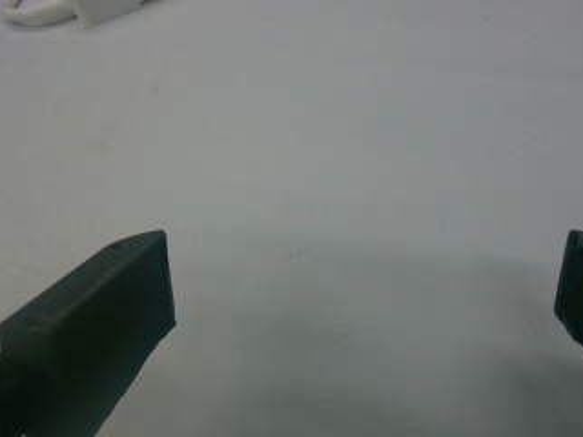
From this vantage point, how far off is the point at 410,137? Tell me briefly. Close to 6.2 inches.
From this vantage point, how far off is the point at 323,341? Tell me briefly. Close to 4.5 inches.
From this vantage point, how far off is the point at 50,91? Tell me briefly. Close to 8.5 inches.
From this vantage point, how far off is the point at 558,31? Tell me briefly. Close to 7.4 inches.
